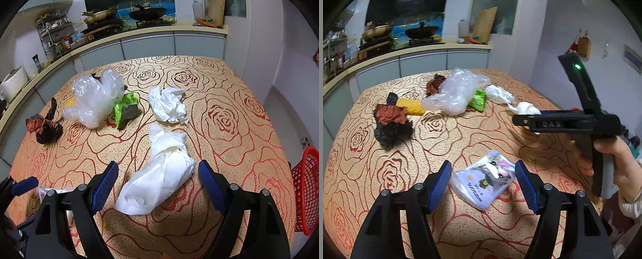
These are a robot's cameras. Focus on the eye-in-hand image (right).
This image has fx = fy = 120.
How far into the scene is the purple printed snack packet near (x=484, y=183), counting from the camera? 0.117 meters
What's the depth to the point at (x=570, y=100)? 1.589 meters
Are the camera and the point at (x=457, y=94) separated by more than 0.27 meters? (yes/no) No
